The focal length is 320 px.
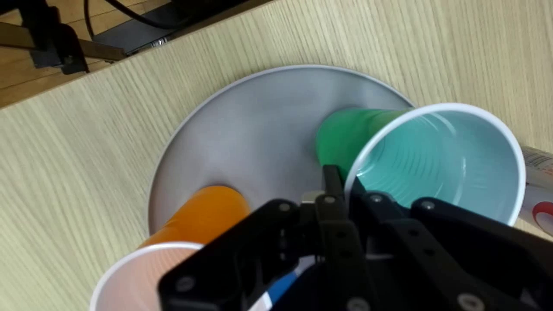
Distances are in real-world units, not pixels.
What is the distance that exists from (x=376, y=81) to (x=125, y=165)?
0.218 meters

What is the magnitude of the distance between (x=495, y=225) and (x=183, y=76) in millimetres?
221

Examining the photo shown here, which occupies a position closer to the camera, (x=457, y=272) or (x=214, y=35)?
(x=457, y=272)

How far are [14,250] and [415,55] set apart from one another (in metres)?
0.379

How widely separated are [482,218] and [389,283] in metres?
0.052

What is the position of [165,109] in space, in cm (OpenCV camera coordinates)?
(-9.1, -3.8, 25.4)

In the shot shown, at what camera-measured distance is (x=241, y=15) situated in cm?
24.0

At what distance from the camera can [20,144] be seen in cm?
25.3

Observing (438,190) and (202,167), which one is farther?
(202,167)

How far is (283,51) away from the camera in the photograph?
9.79 inches

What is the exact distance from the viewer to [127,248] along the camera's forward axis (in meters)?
0.285

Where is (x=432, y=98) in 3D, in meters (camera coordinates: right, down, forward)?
(0.130, -0.049, 0.267)

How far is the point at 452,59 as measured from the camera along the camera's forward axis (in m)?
0.259

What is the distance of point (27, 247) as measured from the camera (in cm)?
27.7

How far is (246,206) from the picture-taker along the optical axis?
0.872 feet

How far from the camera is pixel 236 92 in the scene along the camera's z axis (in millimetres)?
253

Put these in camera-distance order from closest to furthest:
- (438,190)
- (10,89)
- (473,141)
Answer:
(473,141) < (438,190) < (10,89)

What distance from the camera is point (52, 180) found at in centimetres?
26.3

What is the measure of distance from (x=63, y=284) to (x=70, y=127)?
5.82 inches

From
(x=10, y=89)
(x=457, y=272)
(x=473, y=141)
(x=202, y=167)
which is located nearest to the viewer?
(x=457, y=272)

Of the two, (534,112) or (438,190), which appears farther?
(534,112)

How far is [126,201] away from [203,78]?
125 mm

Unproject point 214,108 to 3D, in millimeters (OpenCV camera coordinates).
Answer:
(-51, -38, 255)
